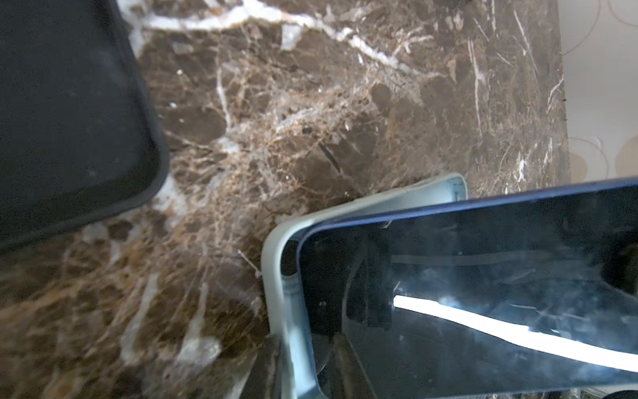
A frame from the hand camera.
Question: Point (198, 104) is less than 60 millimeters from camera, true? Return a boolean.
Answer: False

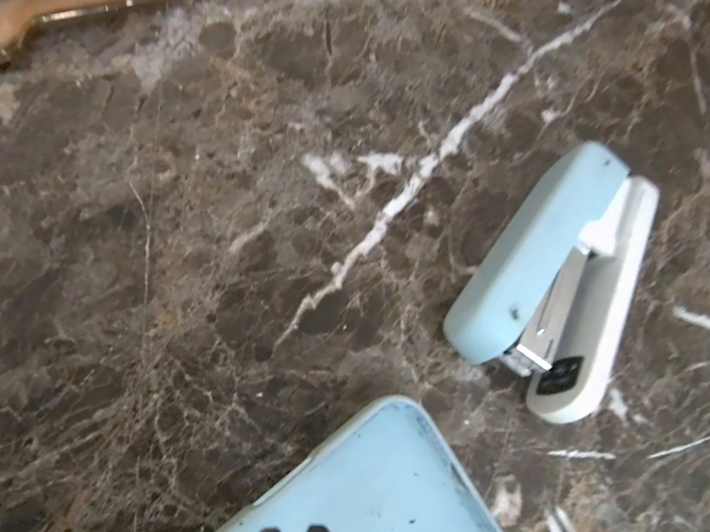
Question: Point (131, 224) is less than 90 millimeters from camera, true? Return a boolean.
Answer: False

